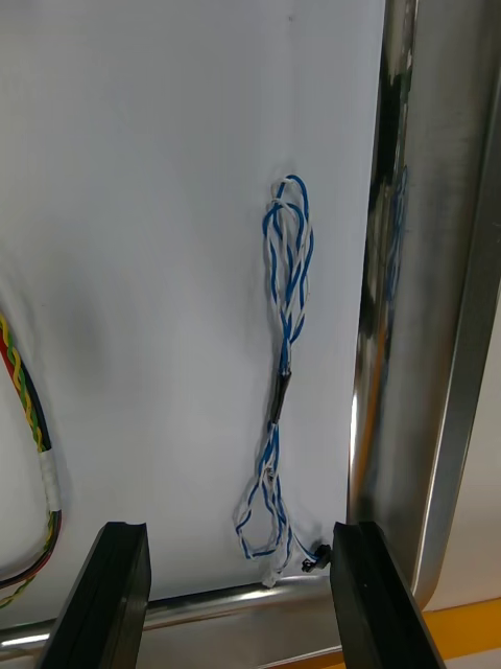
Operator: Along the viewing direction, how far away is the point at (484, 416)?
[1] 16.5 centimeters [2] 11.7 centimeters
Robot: 1
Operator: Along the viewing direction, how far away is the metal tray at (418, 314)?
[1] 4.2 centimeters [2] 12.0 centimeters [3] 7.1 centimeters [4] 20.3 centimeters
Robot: 2
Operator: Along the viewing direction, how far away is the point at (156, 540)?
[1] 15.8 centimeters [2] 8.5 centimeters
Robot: 1
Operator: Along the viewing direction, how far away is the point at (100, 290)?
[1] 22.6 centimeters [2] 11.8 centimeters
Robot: 2
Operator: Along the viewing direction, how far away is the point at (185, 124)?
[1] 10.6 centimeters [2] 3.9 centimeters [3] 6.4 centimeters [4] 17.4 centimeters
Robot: 1
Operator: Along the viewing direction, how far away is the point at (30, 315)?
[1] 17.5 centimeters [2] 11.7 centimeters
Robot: 2
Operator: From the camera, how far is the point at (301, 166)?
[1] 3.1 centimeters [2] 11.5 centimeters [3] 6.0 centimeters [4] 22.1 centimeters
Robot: 2
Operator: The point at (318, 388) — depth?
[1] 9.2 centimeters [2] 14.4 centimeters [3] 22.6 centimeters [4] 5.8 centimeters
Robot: 2
